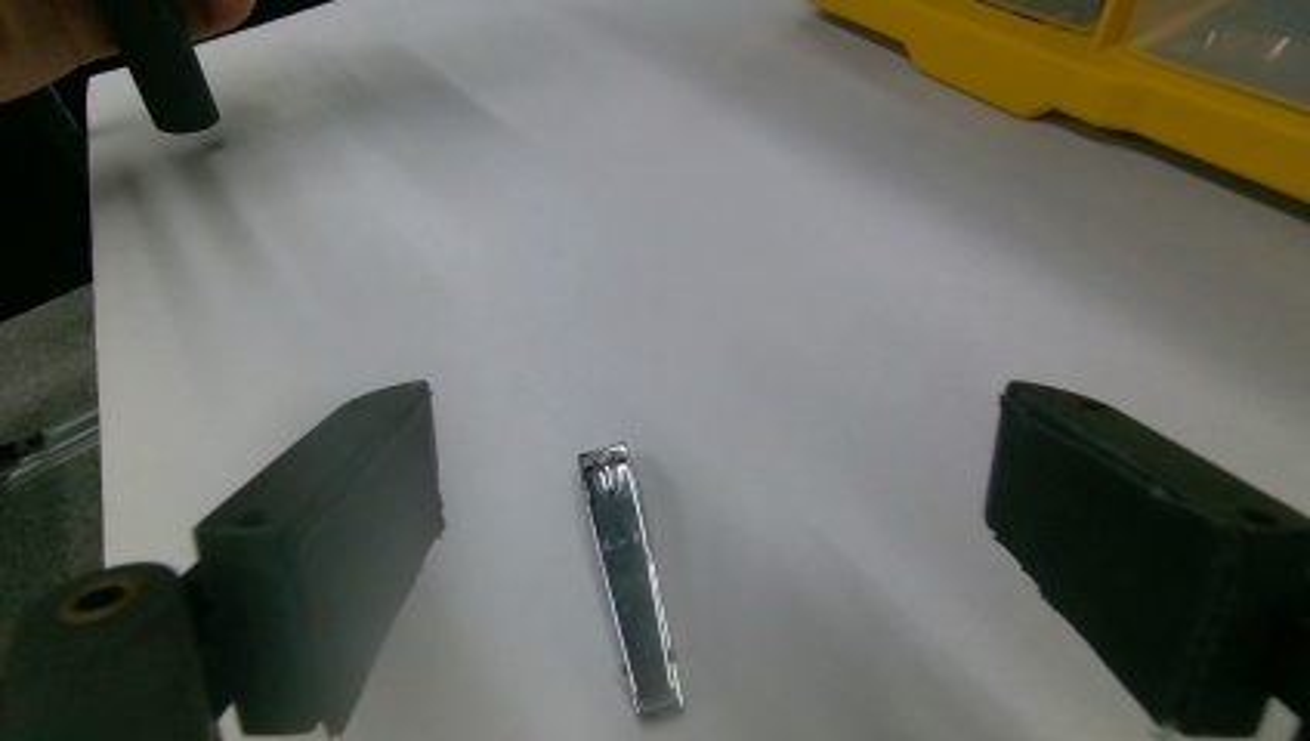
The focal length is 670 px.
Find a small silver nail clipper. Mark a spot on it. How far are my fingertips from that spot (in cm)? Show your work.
Where the fingertips would meet: at (707, 409), depth ≈ 11.2 cm
Small silver nail clipper: at (628, 578), depth ≈ 14.0 cm
Forward = object depth − fingertip depth = 14.0 − 11.2 = 2.8 cm
Right of the fingertips ≈ -1.4 cm
Down from the fingertips ≈ 3.7 cm
Distance = √(forward² + right² + down²) = √(2.8² + (-1.4)² + 3.7²) = 4.8 cm
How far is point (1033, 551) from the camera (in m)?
0.085
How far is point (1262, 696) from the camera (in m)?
0.064
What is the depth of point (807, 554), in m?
0.141
